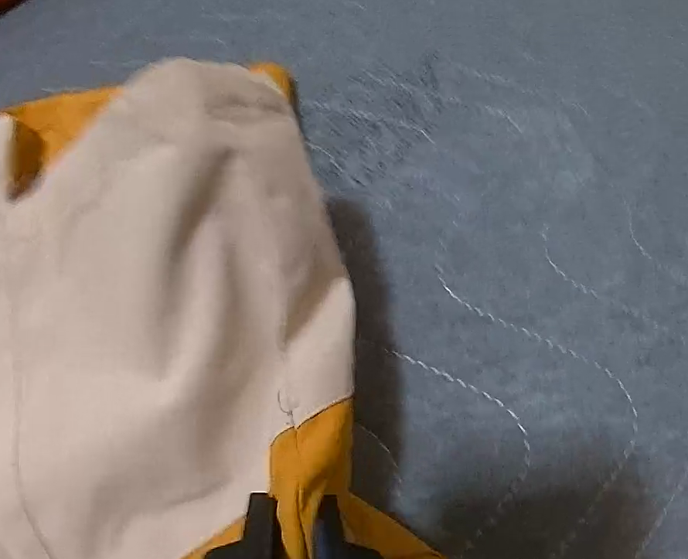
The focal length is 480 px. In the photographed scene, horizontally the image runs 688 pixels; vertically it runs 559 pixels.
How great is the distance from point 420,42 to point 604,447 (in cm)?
27.9

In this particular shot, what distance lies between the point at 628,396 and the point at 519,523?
0.251 feet

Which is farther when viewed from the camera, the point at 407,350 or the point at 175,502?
the point at 407,350

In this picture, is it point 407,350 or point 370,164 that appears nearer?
point 407,350

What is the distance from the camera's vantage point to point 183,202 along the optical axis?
18.2cm

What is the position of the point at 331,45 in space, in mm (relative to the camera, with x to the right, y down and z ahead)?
(-5, -172, 319)

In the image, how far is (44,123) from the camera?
0.966ft

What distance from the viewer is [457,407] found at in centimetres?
19.0

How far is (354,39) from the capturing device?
0.320m

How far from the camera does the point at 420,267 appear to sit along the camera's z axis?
22.3 centimetres

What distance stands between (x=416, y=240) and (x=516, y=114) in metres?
0.119

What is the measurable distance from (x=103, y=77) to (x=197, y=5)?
0.112 meters

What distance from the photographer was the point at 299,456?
0.415 feet

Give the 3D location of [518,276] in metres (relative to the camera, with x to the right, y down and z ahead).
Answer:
(0.082, -0.004, 0.216)

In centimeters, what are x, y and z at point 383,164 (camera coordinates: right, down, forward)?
(2.3, -6.4, 26.1)

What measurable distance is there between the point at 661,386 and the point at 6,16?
0.845 m

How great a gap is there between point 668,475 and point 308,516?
0.170 metres

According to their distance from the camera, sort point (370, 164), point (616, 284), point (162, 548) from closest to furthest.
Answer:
point (162, 548) → point (616, 284) → point (370, 164)

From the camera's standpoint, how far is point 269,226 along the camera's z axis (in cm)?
18.1

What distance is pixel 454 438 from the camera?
0.185 metres

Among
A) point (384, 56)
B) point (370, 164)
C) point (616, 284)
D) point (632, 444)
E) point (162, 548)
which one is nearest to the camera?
point (162, 548)

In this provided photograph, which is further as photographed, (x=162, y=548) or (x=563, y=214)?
(x=563, y=214)

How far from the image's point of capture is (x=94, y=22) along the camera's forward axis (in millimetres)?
408
